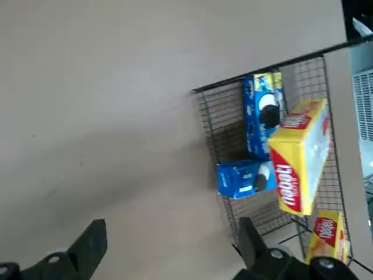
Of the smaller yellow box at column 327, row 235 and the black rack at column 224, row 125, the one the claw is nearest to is the smaller yellow box.
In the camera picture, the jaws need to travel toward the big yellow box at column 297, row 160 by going up.
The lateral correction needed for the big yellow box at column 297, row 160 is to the right.
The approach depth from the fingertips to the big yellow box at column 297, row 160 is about 8.3 centimetres.
